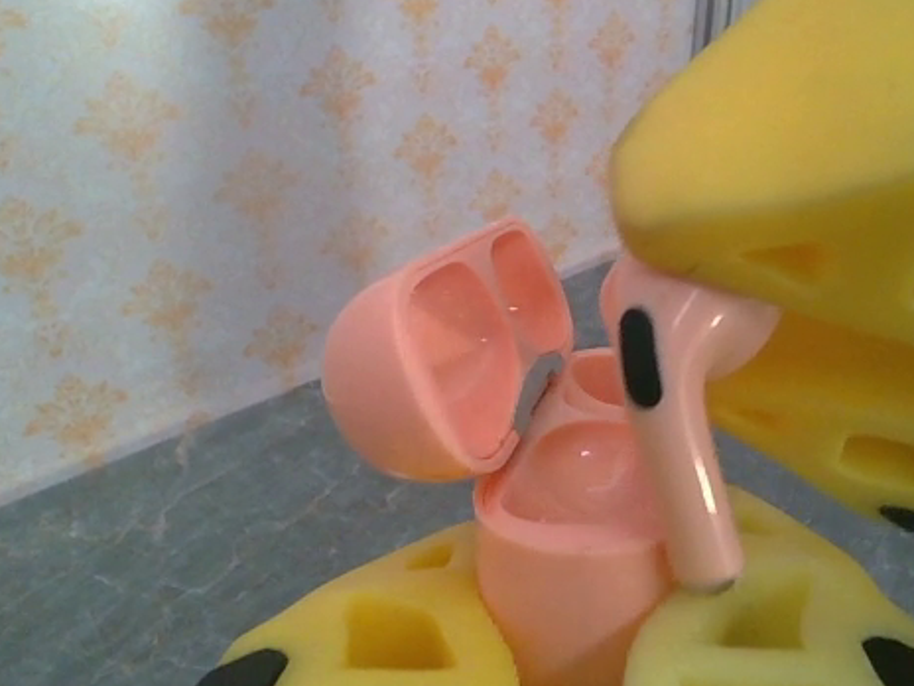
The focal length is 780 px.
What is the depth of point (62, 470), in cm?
50.8
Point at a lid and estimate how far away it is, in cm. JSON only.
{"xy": [430, 424], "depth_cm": 6.4}
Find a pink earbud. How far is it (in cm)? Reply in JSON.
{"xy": [680, 332], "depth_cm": 6.2}
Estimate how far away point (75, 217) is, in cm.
47.2
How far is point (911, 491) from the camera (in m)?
0.080
